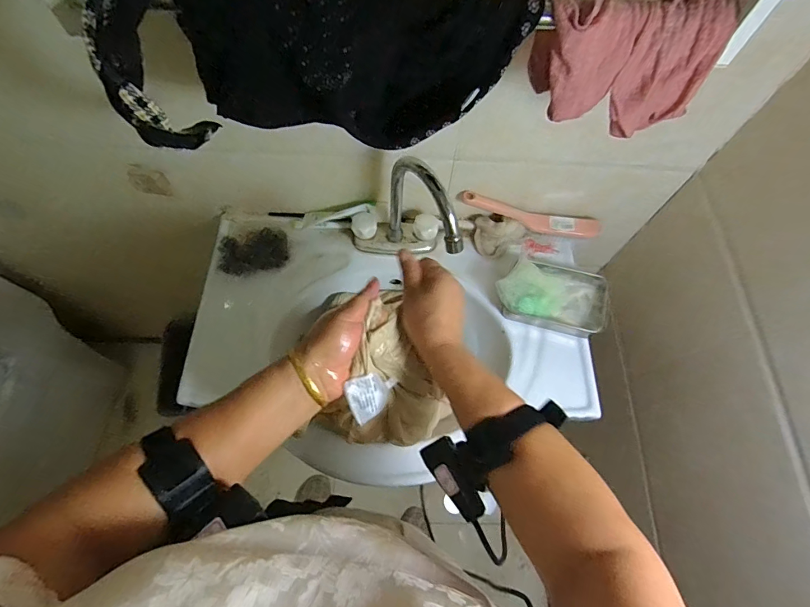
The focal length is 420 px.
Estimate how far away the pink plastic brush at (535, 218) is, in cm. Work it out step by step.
Edges: (456, 198), (600, 231)
Actual size across the view ≈ 24.9 cm
Apparent size = √((600 − 456)² + (231 − 198)²) = 148 px
Distance = focal length × actual size ÷ apparent size = 420 × 24.9 ÷ 148 = 70.7 cm
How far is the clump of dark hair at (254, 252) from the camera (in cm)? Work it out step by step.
Edges: (218, 262), (289, 247)
Actual size across the view ≈ 11.9 cm
Apparent size = √((289 − 218)² + (262 − 247)²) = 73 px
Distance = focal length × actual size ÷ apparent size = 420 × 11.9 ÷ 73 = 68.5 cm
